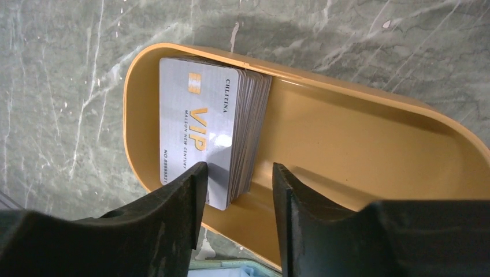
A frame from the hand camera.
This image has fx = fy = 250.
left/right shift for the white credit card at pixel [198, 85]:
Left 23 mm.
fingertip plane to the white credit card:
31 mm.
